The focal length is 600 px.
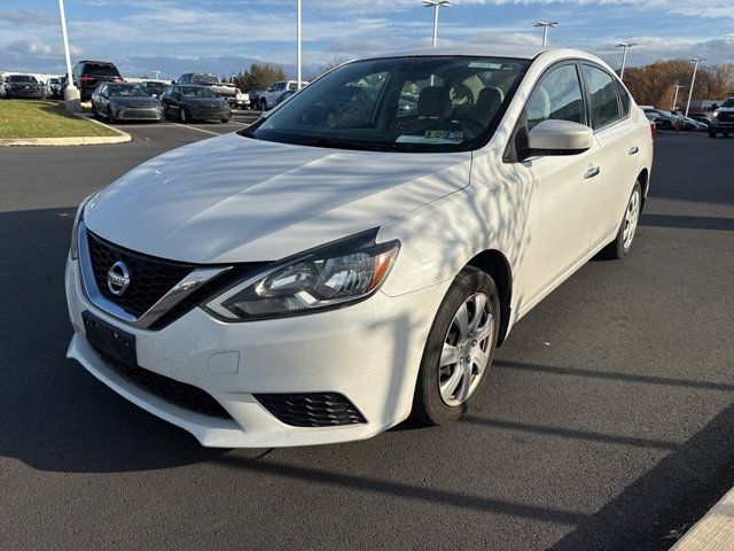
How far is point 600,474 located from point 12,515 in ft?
7.67

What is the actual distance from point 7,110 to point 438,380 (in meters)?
22.1

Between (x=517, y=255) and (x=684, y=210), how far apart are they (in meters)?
6.31

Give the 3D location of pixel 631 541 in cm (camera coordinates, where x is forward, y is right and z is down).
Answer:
(215, 95, 95)

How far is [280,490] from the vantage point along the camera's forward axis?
2424 mm

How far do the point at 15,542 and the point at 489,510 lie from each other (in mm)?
1735

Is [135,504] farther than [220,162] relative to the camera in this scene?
No

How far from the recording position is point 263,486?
245 cm

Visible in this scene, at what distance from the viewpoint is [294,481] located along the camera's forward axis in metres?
2.48

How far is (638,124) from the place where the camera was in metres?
5.17

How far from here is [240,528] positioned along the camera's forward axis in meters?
2.22

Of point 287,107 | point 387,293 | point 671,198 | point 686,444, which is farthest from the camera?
point 671,198

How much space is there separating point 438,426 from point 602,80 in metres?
3.18

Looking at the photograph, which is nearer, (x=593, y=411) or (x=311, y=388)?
(x=311, y=388)

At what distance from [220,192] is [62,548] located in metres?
1.49

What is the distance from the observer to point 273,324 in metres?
2.13

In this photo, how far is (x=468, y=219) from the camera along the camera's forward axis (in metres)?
2.57

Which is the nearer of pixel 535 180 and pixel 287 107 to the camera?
pixel 535 180

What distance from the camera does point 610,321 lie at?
414 centimetres

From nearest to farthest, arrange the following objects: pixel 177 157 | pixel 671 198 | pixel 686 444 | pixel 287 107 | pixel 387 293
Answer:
pixel 387 293, pixel 686 444, pixel 177 157, pixel 287 107, pixel 671 198

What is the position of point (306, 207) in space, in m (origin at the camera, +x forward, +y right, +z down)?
(2.43, -0.24, -0.28)

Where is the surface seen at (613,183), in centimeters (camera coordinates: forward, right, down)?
(440, 180, -68)

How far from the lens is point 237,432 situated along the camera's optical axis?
228cm
